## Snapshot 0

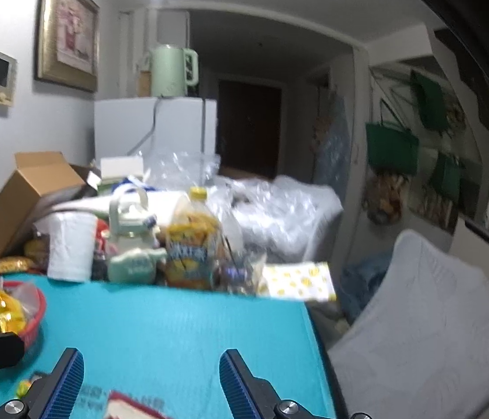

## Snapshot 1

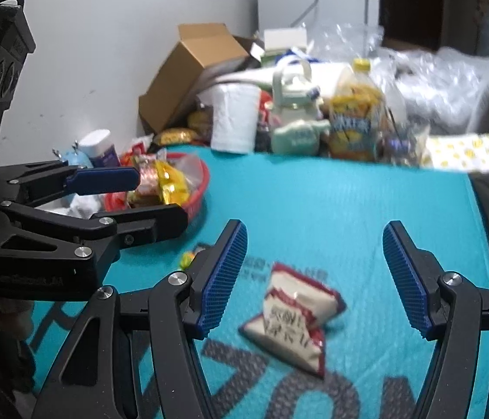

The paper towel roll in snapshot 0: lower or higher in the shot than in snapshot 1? lower
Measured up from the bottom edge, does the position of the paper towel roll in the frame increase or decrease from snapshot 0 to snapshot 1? increase
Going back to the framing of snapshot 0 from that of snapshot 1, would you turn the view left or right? right
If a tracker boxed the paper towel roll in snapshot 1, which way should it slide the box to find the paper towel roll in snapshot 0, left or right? left
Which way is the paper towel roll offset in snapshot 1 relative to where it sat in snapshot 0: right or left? right
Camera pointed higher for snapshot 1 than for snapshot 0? no
